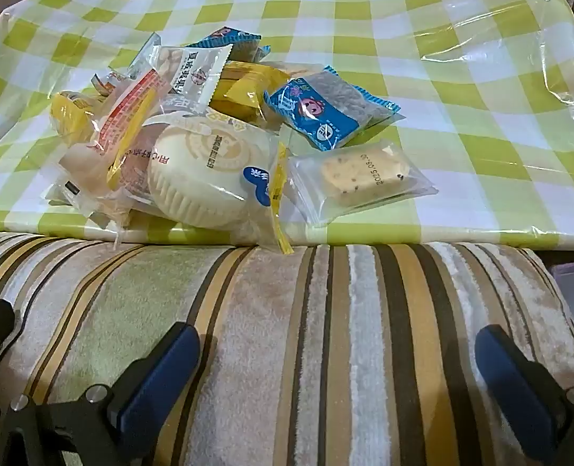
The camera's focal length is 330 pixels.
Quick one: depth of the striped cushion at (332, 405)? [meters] It's roughly 0.092 m from the lens.
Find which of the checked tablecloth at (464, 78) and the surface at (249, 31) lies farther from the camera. The surface at (249, 31), I'd say.
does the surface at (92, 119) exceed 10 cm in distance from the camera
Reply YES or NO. YES.
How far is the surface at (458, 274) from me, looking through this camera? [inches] The depth is 5.3 in.
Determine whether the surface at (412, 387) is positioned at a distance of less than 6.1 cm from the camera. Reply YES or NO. NO.
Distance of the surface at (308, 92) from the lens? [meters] Somewhere near 0.222 m.
